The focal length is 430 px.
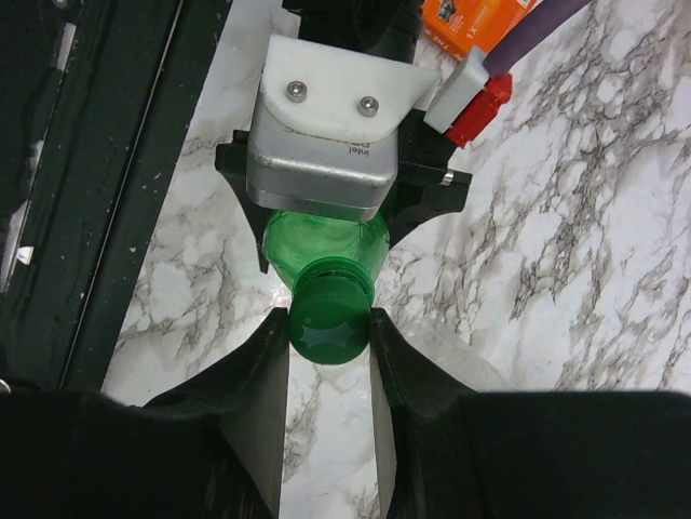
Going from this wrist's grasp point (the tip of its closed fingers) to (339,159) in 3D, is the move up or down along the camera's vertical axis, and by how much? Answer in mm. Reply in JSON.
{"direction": "up", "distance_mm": 47}

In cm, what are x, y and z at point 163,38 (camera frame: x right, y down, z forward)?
(-15.1, -18.2, 34.3)

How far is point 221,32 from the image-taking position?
35.0 cm

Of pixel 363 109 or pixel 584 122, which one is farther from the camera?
pixel 584 122

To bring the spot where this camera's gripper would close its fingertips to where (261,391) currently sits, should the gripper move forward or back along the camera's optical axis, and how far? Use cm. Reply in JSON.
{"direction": "back", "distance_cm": 6.4}

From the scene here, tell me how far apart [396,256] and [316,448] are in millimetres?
227

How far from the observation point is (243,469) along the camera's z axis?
71 millimetres

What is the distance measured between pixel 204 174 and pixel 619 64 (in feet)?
1.38

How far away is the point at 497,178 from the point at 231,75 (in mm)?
269

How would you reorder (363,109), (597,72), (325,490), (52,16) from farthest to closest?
(325,490) → (597,72) → (52,16) → (363,109)

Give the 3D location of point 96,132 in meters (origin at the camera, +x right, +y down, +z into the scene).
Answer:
(-0.209, -0.107, 0.348)

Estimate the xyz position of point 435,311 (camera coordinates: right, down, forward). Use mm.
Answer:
(92, 53, 450)

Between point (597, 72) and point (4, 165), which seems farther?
point (597, 72)

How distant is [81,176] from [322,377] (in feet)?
0.95

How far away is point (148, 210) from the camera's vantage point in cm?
37.7

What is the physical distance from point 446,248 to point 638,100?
0.25 meters

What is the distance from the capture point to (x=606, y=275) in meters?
0.48

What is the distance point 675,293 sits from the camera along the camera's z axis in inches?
20.04

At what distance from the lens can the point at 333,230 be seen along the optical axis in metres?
0.18

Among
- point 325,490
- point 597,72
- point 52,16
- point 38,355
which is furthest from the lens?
point 325,490

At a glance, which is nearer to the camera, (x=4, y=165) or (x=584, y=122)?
(x=4, y=165)

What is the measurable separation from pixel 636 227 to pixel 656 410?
53.7 cm

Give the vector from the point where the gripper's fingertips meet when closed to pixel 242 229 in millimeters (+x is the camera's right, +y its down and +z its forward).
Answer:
(-91, -49, 241)

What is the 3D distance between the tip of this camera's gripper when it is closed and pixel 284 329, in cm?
2.5

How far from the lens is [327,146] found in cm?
11.4

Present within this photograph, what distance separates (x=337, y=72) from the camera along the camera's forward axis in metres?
0.12

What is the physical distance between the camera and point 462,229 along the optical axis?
1.420ft
